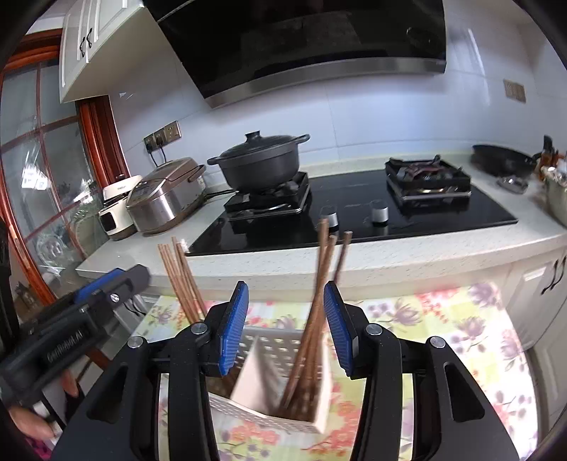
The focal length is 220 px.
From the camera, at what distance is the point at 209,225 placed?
1.991 feet

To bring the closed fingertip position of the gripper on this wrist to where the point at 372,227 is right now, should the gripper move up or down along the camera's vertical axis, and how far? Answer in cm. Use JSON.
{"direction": "up", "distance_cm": 5.0}

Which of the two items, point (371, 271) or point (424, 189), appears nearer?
point (371, 271)

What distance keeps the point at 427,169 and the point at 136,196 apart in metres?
0.917

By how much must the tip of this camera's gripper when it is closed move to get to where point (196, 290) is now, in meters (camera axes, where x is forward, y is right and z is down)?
(0.090, -0.097, 0.025)

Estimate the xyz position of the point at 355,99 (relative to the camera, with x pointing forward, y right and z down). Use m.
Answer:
(0.666, 0.261, -0.499)

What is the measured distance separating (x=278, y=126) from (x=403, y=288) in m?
0.722

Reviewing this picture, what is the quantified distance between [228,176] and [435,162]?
60.1 cm

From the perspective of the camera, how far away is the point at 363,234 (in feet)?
1.280

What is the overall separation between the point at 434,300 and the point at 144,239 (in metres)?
0.897

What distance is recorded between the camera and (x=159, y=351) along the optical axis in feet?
0.235

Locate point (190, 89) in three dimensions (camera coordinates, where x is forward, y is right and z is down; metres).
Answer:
(0.747, -0.418, -0.641)

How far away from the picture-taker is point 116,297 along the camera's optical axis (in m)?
0.110

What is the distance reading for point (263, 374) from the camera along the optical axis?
0.666 feet

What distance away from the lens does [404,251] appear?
32.2cm

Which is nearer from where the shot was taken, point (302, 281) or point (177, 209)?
point (302, 281)

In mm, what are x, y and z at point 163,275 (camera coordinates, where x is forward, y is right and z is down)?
(444, -279, 95)

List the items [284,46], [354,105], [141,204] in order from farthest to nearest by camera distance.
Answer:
[354,105] → [141,204] → [284,46]

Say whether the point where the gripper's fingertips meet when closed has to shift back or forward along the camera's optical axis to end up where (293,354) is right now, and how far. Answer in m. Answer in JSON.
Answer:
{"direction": "forward", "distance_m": 0.080}

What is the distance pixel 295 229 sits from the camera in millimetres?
471

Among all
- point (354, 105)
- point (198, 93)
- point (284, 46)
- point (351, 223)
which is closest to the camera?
point (351, 223)

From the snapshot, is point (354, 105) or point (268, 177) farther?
point (354, 105)

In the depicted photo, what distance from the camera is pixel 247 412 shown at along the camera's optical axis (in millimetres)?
163

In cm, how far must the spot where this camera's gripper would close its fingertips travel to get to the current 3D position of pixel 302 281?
22.9

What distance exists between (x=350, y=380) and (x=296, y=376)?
135 mm

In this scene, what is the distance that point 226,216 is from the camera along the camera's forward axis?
645 mm

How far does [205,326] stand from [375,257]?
0.306 m
